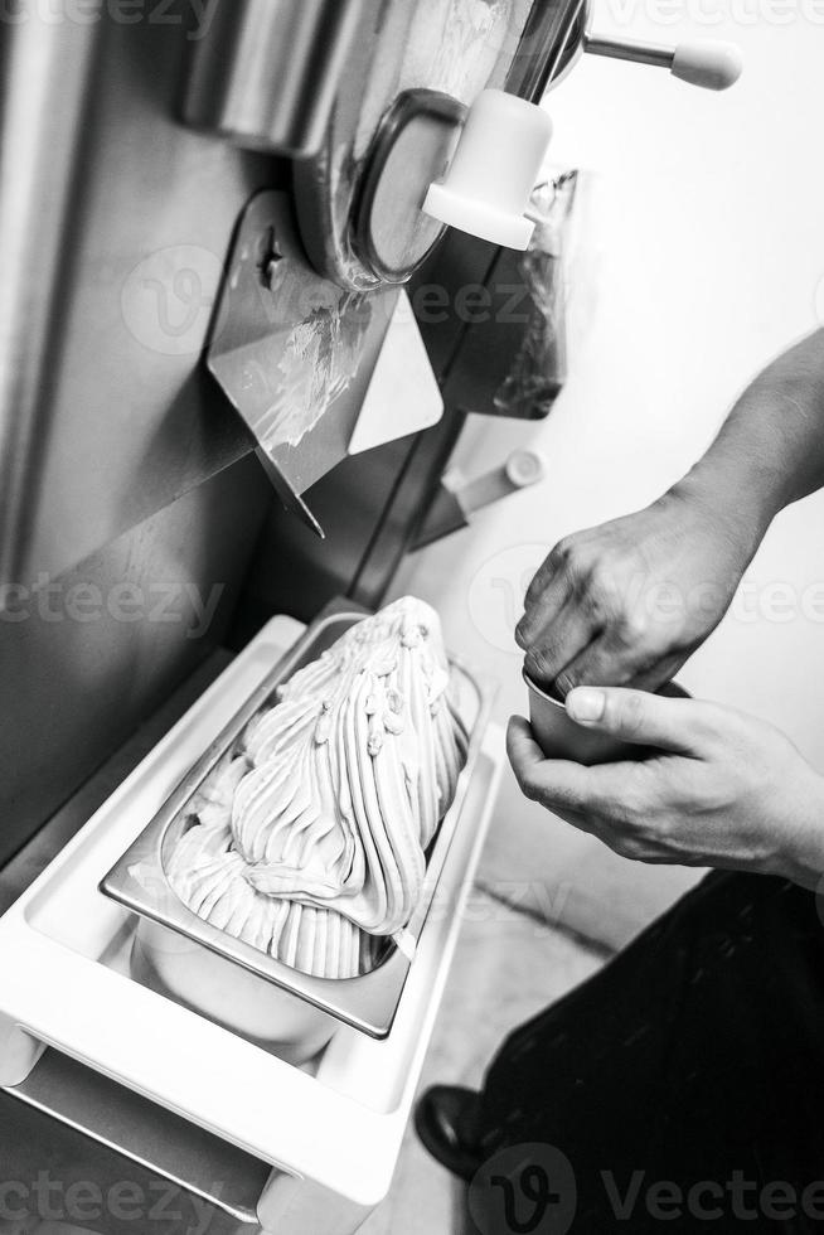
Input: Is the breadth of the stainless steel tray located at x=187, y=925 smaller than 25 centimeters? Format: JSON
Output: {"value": true}
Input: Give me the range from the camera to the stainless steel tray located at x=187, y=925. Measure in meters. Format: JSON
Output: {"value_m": 0.725}
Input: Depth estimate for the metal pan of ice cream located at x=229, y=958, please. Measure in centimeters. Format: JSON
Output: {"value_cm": 72.5}
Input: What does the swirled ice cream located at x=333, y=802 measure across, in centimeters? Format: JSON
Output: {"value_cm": 13.6}
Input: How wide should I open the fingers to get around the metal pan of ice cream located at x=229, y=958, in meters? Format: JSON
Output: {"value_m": 0.184}
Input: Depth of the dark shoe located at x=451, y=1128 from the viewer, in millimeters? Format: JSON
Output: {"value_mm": 1318}
